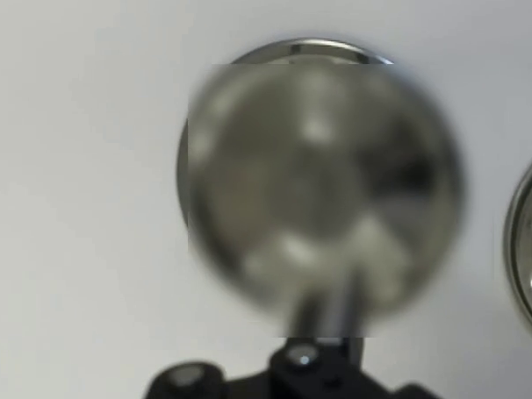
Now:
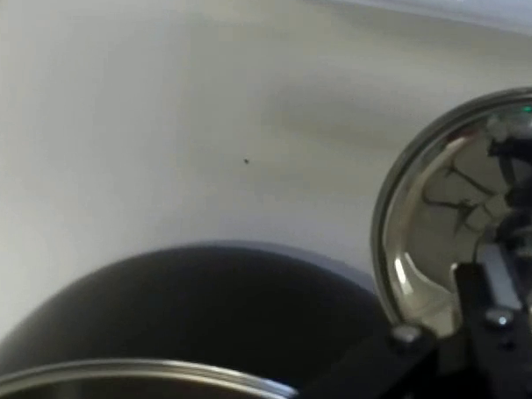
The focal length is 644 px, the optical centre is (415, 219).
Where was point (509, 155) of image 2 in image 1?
out of view
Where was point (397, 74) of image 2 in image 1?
out of view
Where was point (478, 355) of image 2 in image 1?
on the gripper
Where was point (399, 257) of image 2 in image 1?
out of view
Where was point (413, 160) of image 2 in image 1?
out of view
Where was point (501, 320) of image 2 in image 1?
on the gripper
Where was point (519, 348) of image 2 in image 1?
on the gripper
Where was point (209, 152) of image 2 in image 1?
out of view
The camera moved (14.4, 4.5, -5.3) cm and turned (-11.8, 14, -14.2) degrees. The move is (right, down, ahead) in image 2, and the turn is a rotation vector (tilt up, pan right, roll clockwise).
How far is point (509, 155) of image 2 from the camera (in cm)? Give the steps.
Match in image 1: out of view, so can't triangulate
Depth ≈ 17.8 cm
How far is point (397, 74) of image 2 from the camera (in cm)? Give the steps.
Match in image 1: out of view, so can't triangulate
Depth ≈ 27.6 cm
